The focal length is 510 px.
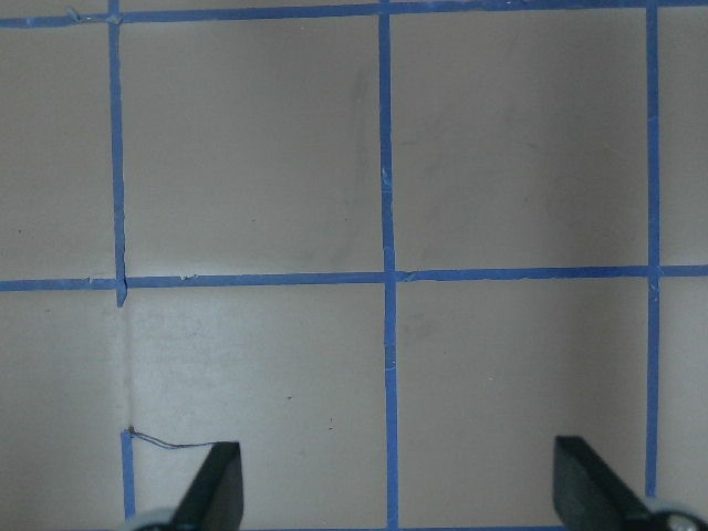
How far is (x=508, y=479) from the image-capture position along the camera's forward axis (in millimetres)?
475

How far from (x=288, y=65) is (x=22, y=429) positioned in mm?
419

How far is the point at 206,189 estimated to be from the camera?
467 millimetres

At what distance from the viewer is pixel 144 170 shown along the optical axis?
0.467 meters

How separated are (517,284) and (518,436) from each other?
14.0cm

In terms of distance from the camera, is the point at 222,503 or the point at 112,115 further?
the point at 112,115

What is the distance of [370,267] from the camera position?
46.8 cm

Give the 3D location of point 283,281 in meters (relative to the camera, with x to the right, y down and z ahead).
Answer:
(-0.066, 0.015, 0.470)

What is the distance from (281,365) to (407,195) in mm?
194

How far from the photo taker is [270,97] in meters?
0.462

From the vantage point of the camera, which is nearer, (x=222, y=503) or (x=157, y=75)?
(x=222, y=503)

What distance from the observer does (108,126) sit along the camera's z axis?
46.5cm

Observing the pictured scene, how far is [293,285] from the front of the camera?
47.0 centimetres

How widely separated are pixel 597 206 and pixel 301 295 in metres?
0.279

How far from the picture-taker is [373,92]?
46.0 centimetres

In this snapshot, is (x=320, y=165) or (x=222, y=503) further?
(x=320, y=165)

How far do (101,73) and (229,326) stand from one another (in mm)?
257

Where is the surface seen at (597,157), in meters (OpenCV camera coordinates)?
(0.216, -0.097, 0.459)

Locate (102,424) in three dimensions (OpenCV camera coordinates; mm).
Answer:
(-237, 148, 479)

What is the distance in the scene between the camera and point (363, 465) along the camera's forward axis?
1.565 feet

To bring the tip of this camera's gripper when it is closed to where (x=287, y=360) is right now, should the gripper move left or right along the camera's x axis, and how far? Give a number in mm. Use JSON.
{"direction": "left", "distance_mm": 75}

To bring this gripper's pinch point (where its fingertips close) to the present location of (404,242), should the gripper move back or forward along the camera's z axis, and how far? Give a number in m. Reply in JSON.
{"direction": "forward", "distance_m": 0.306}

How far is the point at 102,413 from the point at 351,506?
0.248m

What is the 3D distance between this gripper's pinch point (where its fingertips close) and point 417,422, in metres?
0.329

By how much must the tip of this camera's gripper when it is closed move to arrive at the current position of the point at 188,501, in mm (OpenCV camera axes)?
(-49, -5, -46)
